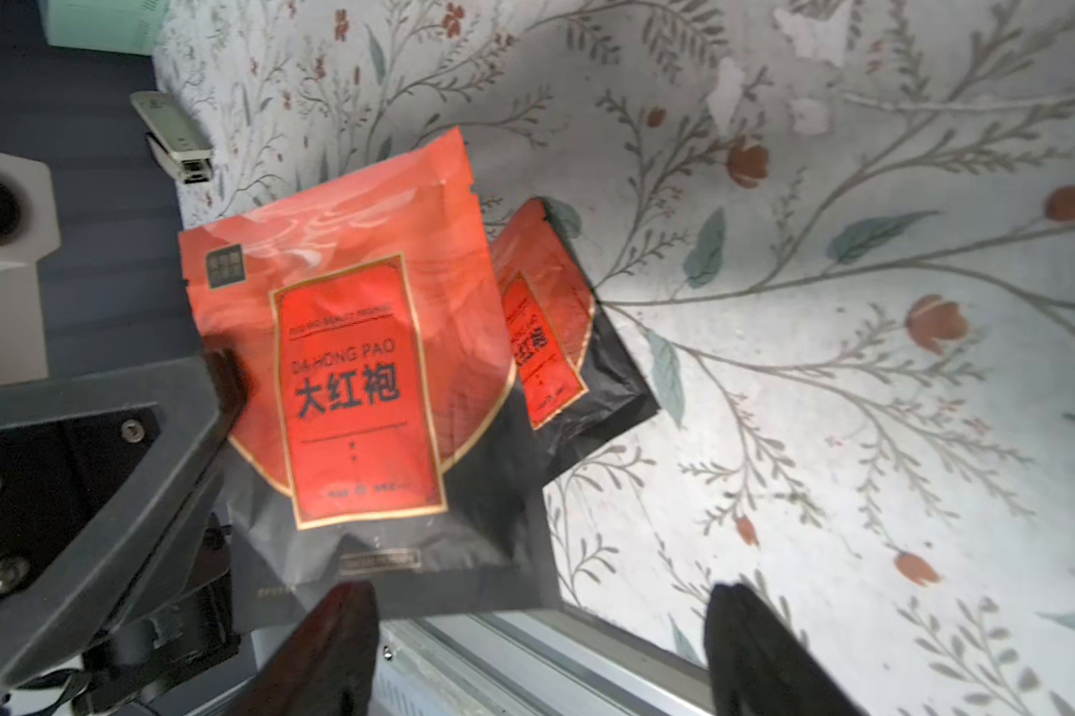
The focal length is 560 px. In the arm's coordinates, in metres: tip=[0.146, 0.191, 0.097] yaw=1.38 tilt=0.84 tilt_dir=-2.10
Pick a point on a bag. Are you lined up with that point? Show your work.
Bag: at (384, 457)
Where the gripper would land if lowered vertically: (786, 438)
Error right in the picture ≈ -0.041 m
Error up in the picture ≈ 0.013 m (measured in the arm's xy plane; from this camera angle, the point appears below the landing spot)
Picture right, in the arm's axes = (cos(yaw), sin(yaw)) = (cos(1.38), sin(1.38)) = (0.190, 0.982)
Picture up, in the arm's axes = (-sin(yaw), cos(yaw)) = (-0.982, 0.190)
Move = error right × picture right + error up × picture up = -0.041 × (0.190, 0.982) + 0.013 × (-0.982, 0.190) = (-0.021, -0.038) m
Target = tip + move = (0.146, 0.191) + (-0.021, -0.038) = (0.125, 0.153) m
Length of the move = √((-0.021)² + (-0.038)²) = 0.043 m
Lined up (within 0.02 m)? 0.043 ≥ 0.02, so no
